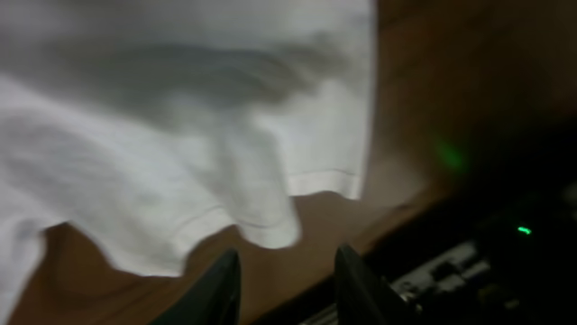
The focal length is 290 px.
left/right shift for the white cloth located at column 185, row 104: left 3.9 centimeters
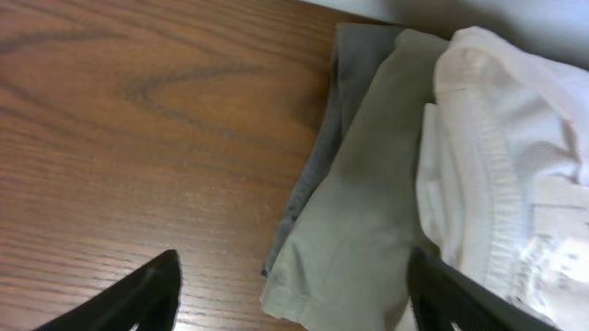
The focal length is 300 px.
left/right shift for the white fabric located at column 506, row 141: right 10.7 centimeters
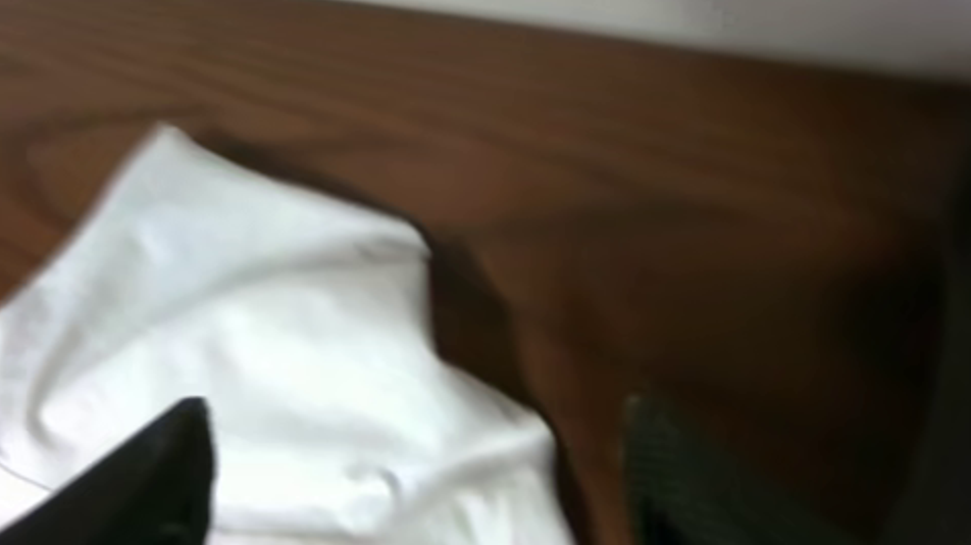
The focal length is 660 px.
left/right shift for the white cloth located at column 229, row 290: left 6.0 centimeters
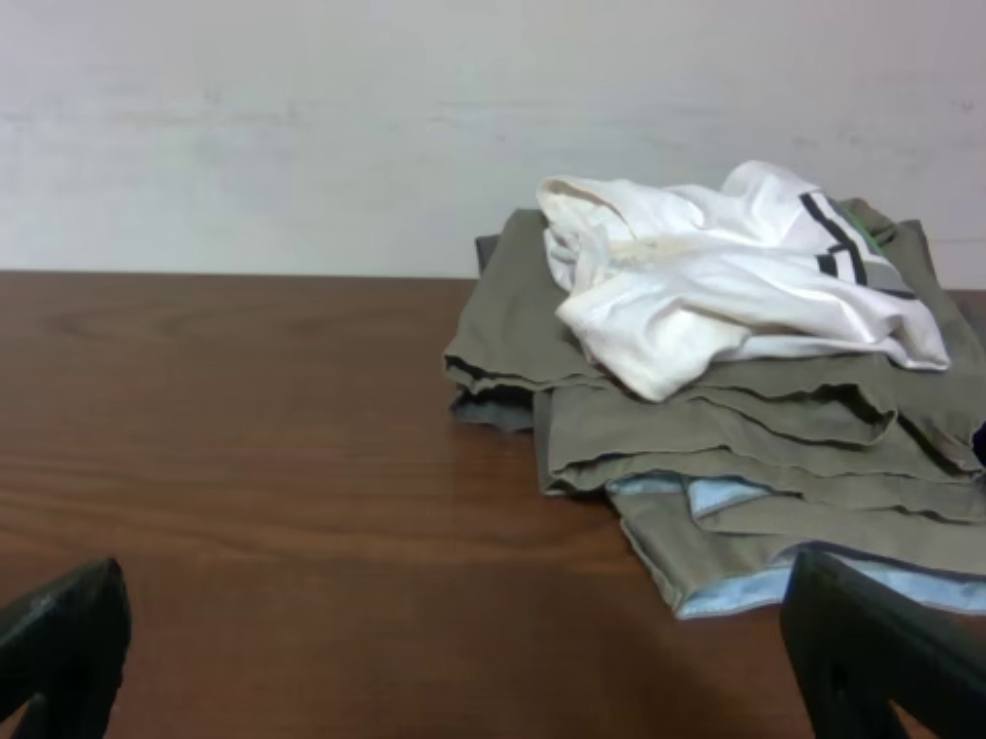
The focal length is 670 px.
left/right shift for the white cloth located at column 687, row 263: right 13.0 centimeters
